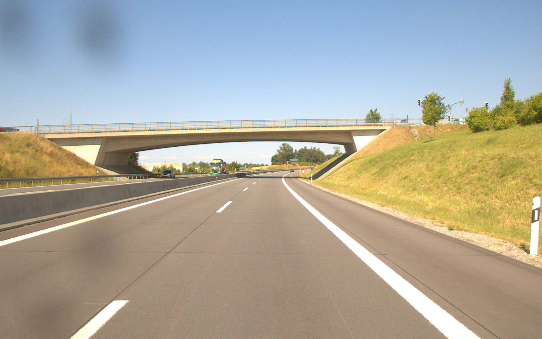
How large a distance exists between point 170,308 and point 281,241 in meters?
5.11

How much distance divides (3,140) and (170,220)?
50693 mm

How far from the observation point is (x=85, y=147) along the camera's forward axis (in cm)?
7387

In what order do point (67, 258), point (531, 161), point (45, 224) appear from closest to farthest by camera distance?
point (67, 258)
point (45, 224)
point (531, 161)

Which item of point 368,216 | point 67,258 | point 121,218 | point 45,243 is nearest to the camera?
point 67,258

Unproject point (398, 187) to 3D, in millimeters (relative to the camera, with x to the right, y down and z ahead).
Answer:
(9169, 1212, 34567)

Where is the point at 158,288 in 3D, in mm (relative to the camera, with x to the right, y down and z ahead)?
(-1446, 1452, 6206)

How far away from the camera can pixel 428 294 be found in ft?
19.7

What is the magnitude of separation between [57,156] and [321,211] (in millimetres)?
56048

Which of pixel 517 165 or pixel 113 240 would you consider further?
pixel 517 165

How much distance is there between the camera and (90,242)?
9.88 metres

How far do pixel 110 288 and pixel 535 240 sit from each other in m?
9.68

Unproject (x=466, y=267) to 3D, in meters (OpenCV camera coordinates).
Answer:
(3.14, 1.49, 7.71)

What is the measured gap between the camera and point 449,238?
11115 mm

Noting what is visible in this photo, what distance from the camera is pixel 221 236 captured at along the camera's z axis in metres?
10.9

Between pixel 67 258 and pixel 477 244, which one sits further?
pixel 477 244

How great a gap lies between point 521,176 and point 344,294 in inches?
698

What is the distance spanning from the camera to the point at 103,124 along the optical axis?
73.8m

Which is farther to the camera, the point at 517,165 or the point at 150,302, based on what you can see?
the point at 517,165

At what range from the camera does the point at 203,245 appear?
968cm

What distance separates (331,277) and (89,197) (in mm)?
13279

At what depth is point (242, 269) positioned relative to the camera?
7.49 m

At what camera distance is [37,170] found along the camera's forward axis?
53.7 metres
